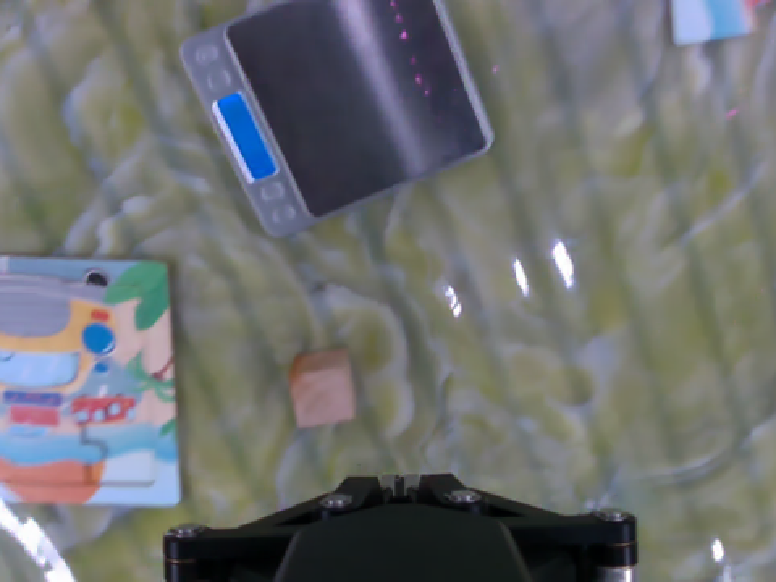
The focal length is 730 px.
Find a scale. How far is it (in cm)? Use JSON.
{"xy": [332, 80], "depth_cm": 36.3}
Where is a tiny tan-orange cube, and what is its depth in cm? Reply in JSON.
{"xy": [322, 369], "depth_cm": 39.5}
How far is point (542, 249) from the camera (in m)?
0.403
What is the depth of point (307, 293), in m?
0.407
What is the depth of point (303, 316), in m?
0.411
